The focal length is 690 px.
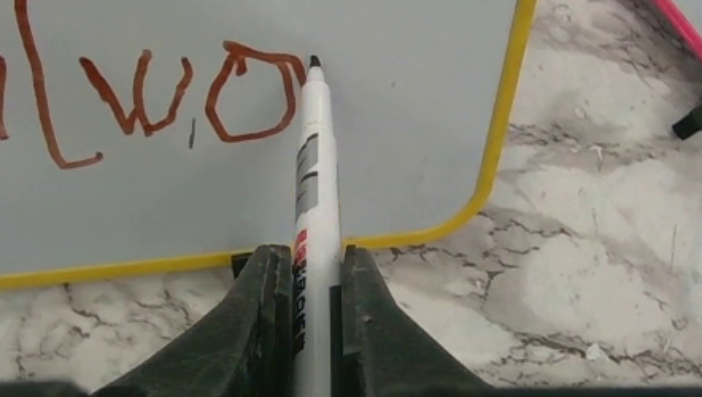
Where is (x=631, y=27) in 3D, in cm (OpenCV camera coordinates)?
(13.9, -8.5, 33.8)

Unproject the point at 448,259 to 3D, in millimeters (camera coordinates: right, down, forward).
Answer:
(40, 25, 287)

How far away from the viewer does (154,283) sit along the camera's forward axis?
0.863 ft

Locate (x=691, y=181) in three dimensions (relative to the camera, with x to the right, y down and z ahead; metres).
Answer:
(0.158, -0.008, 0.319)

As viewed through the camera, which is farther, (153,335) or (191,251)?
(153,335)

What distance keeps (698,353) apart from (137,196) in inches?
9.42

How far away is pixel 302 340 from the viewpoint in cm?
12.2

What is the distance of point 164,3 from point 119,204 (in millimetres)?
70

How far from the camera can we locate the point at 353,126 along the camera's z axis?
0.219 m

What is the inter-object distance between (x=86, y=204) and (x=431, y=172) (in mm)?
113

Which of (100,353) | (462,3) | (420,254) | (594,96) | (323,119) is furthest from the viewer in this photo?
(594,96)

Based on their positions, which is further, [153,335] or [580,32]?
[580,32]

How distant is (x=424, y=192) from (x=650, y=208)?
129 millimetres

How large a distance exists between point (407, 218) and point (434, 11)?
0.079 m

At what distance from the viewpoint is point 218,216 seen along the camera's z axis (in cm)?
23.0

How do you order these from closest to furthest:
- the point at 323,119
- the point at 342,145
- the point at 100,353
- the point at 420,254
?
the point at 323,119 < the point at 342,145 < the point at 100,353 < the point at 420,254

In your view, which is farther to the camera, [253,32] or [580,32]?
[580,32]

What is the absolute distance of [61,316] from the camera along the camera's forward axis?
25.4 cm

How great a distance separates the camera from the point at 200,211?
0.747 ft

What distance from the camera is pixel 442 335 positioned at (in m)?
0.278

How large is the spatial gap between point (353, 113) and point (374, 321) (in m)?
0.125

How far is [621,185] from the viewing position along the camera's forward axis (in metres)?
0.312

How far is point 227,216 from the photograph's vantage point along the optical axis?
231 millimetres
